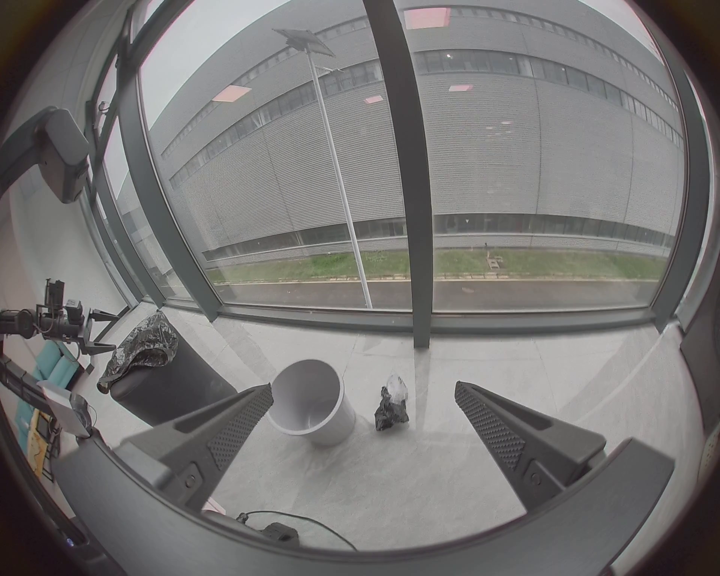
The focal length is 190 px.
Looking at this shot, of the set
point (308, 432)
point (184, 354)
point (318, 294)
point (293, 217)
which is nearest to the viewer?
point (308, 432)

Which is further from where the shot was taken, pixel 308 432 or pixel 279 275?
pixel 279 275

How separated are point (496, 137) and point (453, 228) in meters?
0.327

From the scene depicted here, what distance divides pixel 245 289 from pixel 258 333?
304 millimetres

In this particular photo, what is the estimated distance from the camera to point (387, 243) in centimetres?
72.1

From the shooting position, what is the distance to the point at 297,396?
1.911 feet

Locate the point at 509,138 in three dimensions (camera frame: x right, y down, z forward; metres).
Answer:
(0.444, -0.446, 0.396)

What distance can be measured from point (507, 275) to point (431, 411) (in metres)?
0.577

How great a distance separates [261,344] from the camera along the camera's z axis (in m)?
0.976

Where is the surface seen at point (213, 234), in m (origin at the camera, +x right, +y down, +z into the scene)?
(-0.848, -0.315, 0.941)

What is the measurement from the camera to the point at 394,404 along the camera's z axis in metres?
0.534

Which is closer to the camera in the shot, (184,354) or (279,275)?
(184,354)

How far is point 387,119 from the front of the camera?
1.517ft

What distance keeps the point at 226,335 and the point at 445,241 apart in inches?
52.64

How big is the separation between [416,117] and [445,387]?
31.11 inches

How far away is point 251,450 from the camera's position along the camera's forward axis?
0.522 meters

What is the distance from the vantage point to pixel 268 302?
1.141 m

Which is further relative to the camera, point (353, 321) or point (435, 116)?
point (353, 321)

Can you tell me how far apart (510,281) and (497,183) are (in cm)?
38.7

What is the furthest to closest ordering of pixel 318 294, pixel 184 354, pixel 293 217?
pixel 318 294, pixel 293 217, pixel 184 354

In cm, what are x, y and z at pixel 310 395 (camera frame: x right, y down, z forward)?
(-17.4, 37.3, 62.3)

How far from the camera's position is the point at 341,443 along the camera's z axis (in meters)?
0.526

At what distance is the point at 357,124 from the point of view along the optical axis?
0.494m
